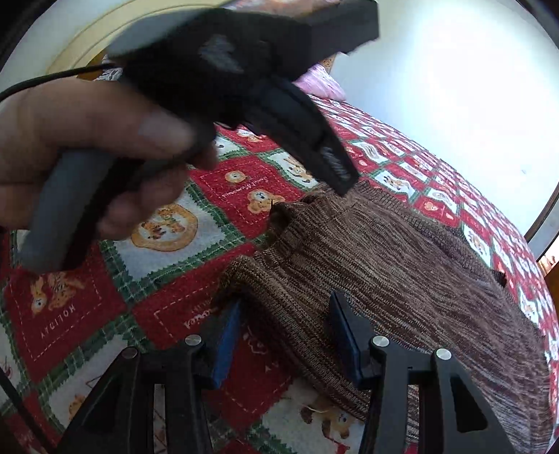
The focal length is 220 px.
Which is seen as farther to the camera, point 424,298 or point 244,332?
point 424,298

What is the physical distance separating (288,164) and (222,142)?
84mm

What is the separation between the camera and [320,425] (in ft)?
0.224

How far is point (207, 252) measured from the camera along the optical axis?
13.3cm

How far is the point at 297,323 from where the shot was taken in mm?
100

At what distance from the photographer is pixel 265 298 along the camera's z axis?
0.343 ft

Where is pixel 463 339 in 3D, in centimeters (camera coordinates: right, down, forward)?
(13.4, 8.0, 10.5)

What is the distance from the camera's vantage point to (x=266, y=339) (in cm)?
10.0

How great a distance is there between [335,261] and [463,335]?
12.0 centimetres

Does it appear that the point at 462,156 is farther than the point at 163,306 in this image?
Yes

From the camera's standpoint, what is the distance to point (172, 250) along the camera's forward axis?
0.410 ft

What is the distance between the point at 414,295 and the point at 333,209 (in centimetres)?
9.2

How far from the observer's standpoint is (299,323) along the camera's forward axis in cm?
10.1

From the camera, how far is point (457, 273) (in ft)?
0.546

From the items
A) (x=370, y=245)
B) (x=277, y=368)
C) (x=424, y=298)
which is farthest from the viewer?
(x=370, y=245)

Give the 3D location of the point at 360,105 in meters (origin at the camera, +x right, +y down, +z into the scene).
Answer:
(0.793, -1.216, 1.874)

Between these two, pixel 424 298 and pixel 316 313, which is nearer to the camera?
pixel 316 313

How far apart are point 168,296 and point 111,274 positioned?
0.130 feet

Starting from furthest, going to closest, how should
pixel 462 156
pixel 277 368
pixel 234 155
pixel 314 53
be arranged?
1. pixel 462 156
2. pixel 234 155
3. pixel 277 368
4. pixel 314 53

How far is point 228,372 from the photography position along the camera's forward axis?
83 millimetres

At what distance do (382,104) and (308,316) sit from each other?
7.401 ft

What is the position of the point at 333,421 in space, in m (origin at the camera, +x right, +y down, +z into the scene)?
(0.024, 0.088, 0.070)

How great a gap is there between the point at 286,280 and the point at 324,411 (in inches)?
3.00
